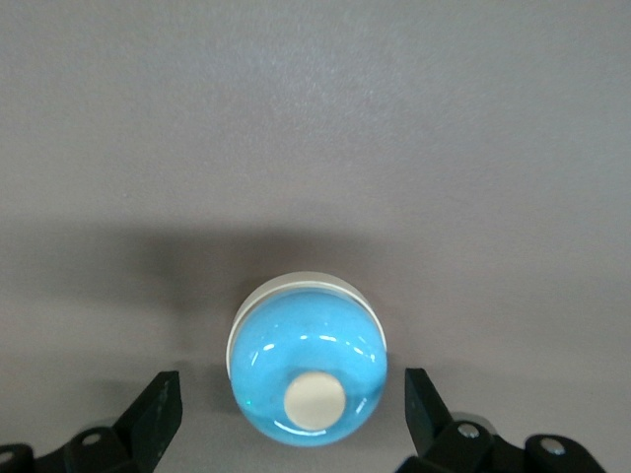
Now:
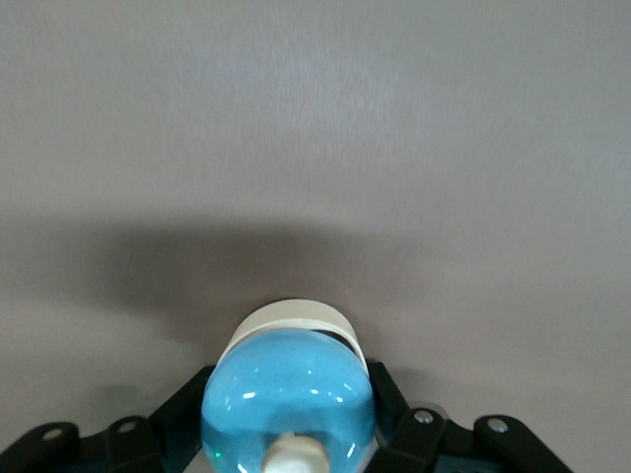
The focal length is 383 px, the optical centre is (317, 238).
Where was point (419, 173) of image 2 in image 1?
[398, 100]
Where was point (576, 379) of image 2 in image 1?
[565, 302]
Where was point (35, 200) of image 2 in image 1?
[32, 142]
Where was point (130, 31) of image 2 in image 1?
out of view
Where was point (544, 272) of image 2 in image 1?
[528, 194]
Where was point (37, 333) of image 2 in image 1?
[43, 271]
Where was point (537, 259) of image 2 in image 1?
[520, 182]
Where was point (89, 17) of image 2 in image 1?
out of view
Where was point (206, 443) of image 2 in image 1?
moved
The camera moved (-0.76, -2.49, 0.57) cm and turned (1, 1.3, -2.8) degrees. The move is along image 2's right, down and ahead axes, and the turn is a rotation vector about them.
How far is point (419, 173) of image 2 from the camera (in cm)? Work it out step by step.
Match in image 1: (398, 100)
Lens distortion: small
Without the rotation = (398, 100) rotated by (-1, -1.3, 2.8) degrees = (395, 112)
Parallax in y = 112 − 173 = -61 px
Pixels from centre = 112 − 238 = -126 px
Depth = (focal length × move down − pixels from centre × move ahead) / parallax = (383 × (-2.49) − (-126) × 0.57) / (-61) = (-953.67 − (-71.82)) / (-61) = -881.85 / (-61) = 14.5 cm
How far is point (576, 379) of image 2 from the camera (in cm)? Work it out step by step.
Match in image 1: (565, 302)
Lens distortion: small
Without the rotation = (565, 302) rotated by (-1, -1.3, 2.8) degrees = (550, 320)
Parallax in y = 320 − 379 = -59 px
Pixels from centre = 320 − 238 = 82 px
Depth = (focal length × move down − pixels from centre × move ahead) / parallax = (383 × (-2.49) − 82 × 0.57) / (-59) = (-953.67 − 46.74) / (-59) = -1000.41 / (-59) = 17.0 cm
